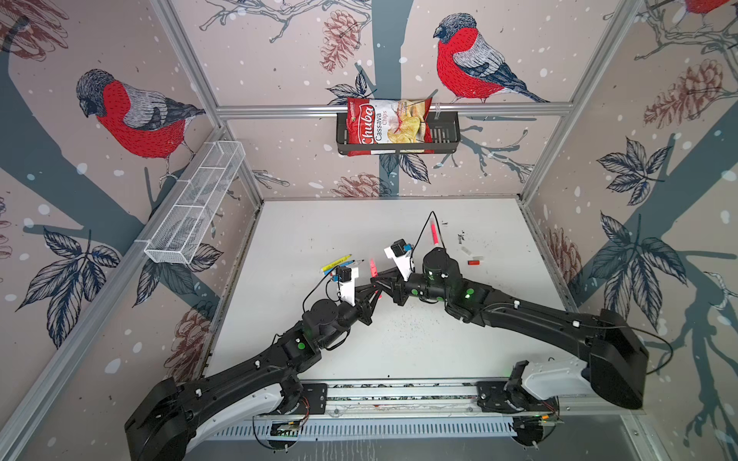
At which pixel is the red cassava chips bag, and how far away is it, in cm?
(369, 120), 89.1 cm
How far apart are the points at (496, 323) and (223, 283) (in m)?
0.93
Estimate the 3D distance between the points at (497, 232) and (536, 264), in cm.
17.9
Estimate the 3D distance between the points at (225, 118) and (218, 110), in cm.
3.2
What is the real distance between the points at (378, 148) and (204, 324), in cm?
80.6
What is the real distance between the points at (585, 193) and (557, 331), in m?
0.64
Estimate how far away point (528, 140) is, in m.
1.06
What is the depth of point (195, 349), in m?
0.85
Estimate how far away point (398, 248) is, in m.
0.64
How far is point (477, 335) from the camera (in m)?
0.86
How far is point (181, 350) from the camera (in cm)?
79.6
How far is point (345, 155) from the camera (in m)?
0.93
